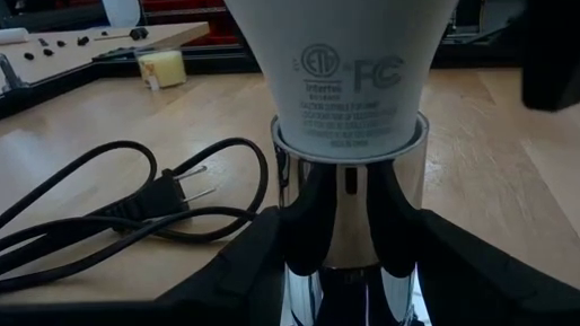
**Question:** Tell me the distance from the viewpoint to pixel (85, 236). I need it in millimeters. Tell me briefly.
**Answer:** Along the camera's viewing axis, pixel (85, 236) is 180 mm out.

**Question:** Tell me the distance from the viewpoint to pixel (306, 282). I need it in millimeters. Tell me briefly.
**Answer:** Along the camera's viewing axis, pixel (306, 282) is 99 mm out.

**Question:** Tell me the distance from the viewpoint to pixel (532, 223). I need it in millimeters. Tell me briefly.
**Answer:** Along the camera's viewing axis, pixel (532, 223) is 164 mm out.

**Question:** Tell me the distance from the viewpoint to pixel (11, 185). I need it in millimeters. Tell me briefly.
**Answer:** Along the camera's viewing axis, pixel (11, 185) is 262 mm out.

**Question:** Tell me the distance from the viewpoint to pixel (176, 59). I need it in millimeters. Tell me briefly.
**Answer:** Along the camera's viewing axis, pixel (176, 59) is 431 mm out.

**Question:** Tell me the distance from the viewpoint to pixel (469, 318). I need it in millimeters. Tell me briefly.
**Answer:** Along the camera's viewing axis, pixel (469, 318) is 69 mm out.

